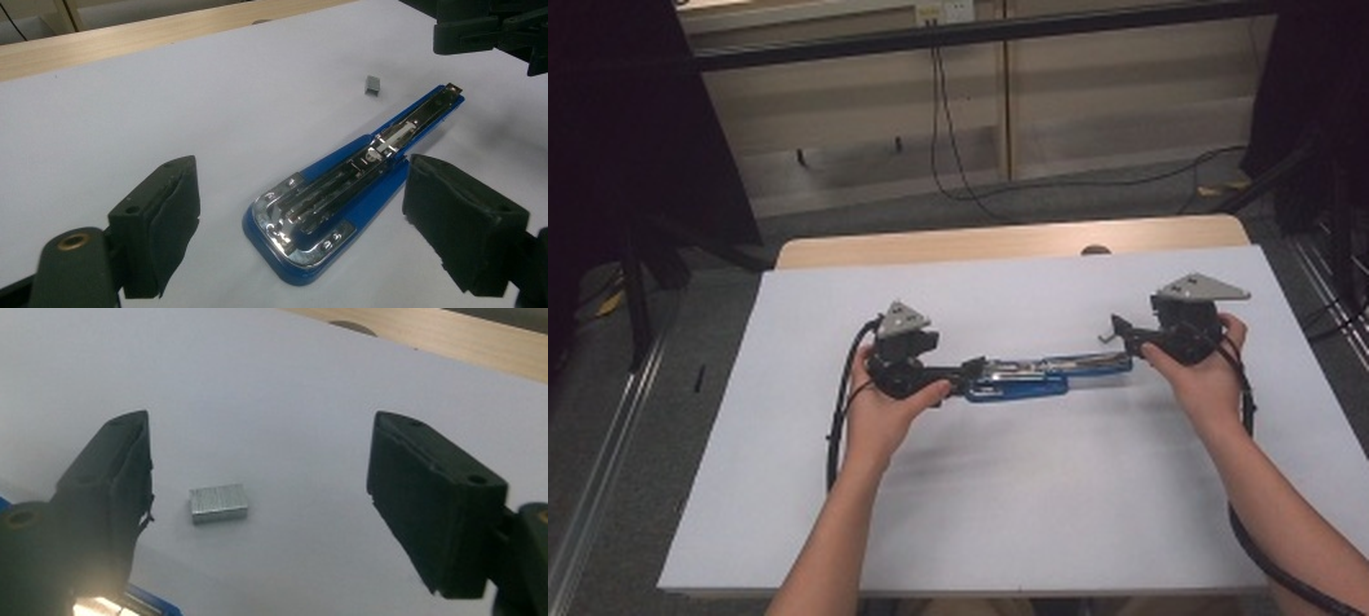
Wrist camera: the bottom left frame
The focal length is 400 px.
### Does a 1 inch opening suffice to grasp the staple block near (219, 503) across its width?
Yes.

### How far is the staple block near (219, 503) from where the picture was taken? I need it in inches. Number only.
6.7

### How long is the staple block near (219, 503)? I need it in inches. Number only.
1.0

